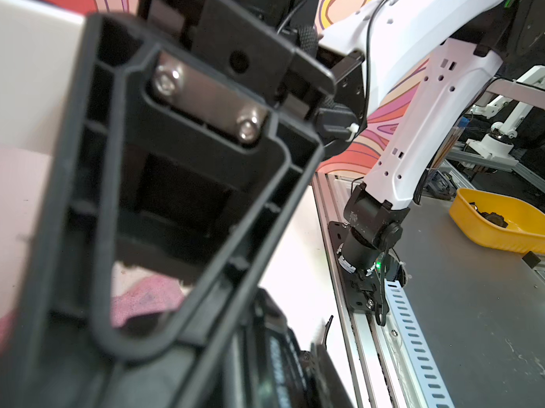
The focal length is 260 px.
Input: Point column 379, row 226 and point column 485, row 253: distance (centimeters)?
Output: About 38.5 centimeters.
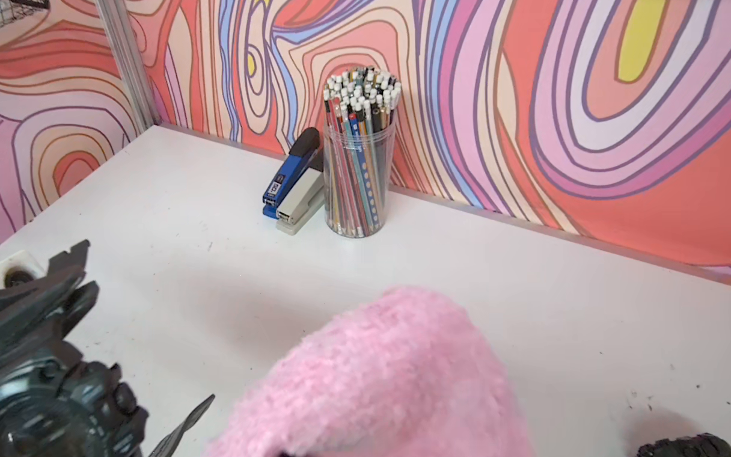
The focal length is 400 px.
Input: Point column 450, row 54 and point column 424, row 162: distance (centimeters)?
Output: About 14.8 centimeters.
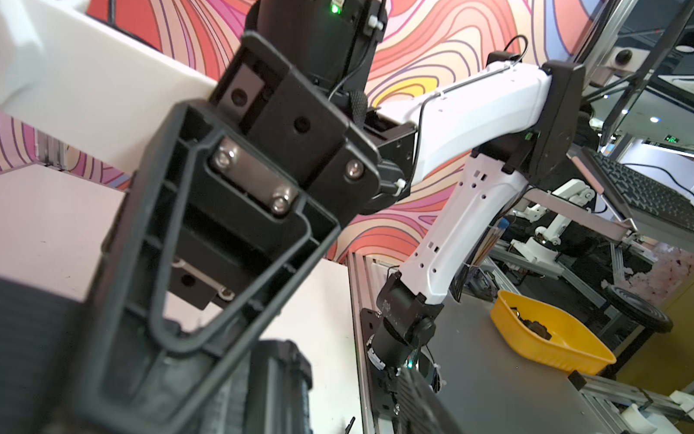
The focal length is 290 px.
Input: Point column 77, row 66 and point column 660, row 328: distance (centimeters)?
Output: About 241.8 centimeters.
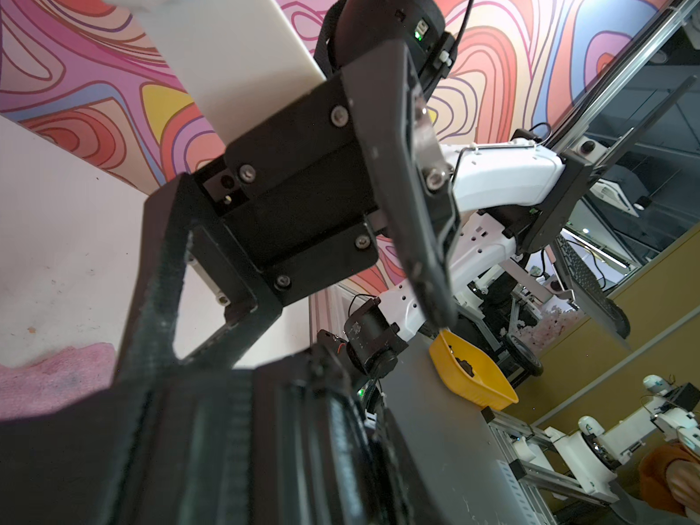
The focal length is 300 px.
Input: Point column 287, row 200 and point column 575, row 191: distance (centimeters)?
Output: About 37.7 centimeters.
